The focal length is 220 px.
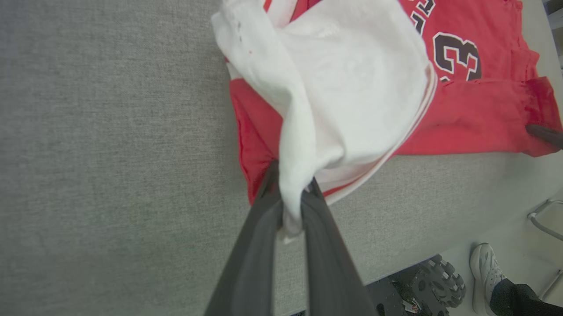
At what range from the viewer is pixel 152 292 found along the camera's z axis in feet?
0.402

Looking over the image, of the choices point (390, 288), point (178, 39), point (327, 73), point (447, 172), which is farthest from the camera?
point (390, 288)

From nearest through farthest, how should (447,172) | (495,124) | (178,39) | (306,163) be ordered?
(306,163)
(178,39)
(447,172)
(495,124)

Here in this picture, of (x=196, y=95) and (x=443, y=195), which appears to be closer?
(x=196, y=95)

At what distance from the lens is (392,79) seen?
0.108 m

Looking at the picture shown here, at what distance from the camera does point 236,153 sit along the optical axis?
0.137 meters

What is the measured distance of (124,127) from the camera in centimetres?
11.5

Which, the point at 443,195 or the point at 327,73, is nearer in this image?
the point at 327,73

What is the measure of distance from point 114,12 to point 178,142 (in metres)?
0.080

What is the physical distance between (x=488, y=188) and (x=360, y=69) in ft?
0.912

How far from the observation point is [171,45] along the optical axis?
0.124 m

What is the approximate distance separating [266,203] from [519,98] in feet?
1.178

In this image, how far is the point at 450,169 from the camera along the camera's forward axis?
219 millimetres

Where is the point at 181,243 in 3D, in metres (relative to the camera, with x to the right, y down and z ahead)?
(-0.059, 0.056, 0.127)

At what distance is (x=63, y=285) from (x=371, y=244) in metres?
0.210

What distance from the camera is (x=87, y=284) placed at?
0.110 meters

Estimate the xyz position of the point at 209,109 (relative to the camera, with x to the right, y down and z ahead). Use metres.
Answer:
(-0.044, -0.025, 0.131)

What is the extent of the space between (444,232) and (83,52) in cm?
33.8

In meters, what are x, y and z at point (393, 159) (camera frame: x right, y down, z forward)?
(0.099, 0.008, 0.186)

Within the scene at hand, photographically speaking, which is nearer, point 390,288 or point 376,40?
point 376,40

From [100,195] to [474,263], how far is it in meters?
1.150

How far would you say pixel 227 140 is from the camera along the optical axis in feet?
0.443

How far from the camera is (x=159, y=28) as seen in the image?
0.122 m
